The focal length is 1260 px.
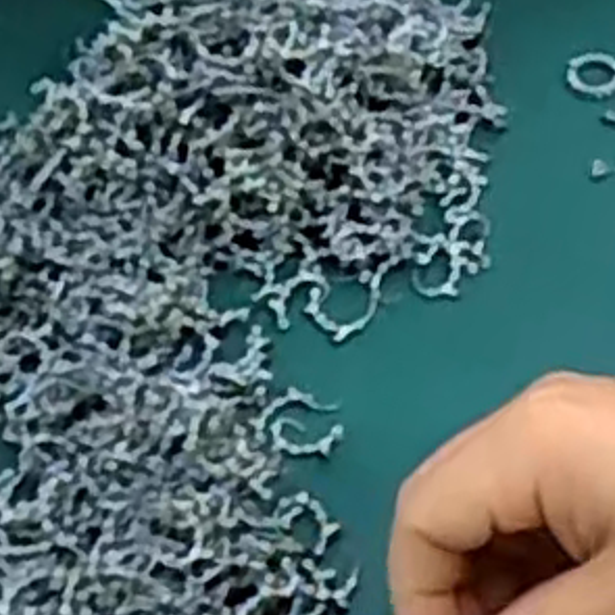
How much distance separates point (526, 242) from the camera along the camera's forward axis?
1.363 ft

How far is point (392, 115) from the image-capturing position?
42.5cm

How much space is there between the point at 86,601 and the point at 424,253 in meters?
0.156

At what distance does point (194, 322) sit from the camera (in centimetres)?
40.3

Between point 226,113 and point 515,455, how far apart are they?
6.86 inches

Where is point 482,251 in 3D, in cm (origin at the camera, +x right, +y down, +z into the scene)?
(5.8, -1.9, 41.3)

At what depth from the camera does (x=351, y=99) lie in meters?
0.419

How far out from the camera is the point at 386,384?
1.276 feet

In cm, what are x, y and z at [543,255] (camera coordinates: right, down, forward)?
(7.8, -1.7, 41.5)

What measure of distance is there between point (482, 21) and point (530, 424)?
0.237m

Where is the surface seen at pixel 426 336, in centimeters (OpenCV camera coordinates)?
(3.8, 0.9, 39.9)

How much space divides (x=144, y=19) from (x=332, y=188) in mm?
79

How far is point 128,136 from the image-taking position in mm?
412

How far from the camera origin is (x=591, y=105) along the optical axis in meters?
0.450

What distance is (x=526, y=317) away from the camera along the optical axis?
40.5 cm

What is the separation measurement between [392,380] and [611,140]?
0.123 meters

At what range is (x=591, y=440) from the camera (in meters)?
0.271
